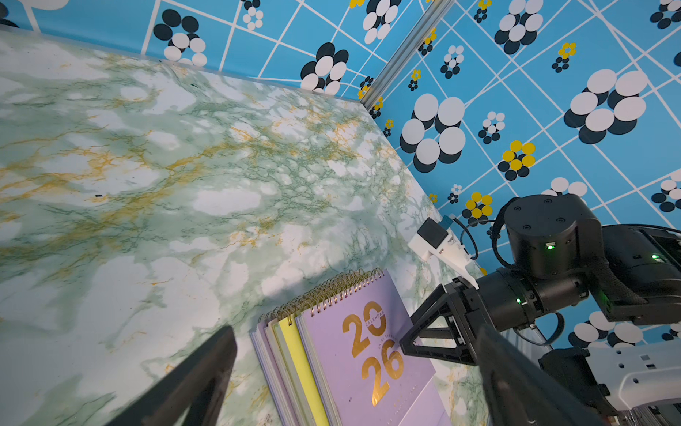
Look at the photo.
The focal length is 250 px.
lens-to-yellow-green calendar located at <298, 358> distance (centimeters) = 24.0
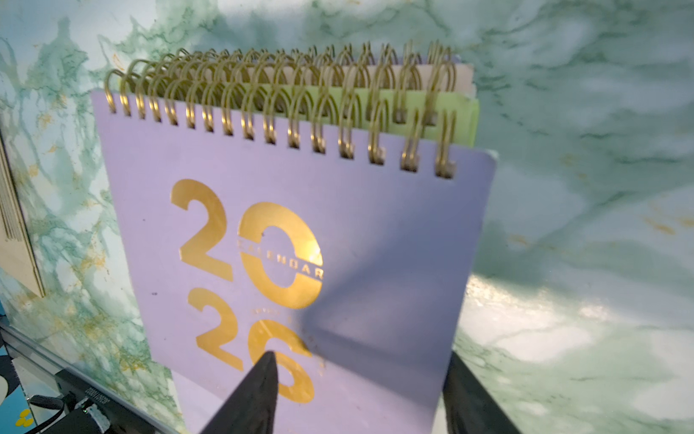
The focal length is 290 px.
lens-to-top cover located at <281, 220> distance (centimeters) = 9.0
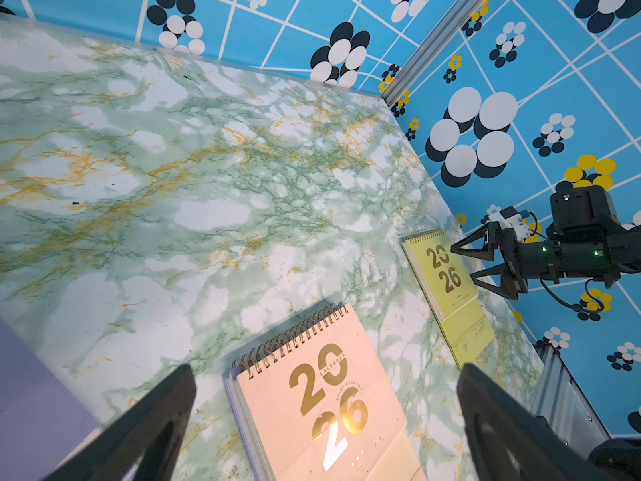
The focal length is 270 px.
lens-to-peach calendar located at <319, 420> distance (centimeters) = 26.3
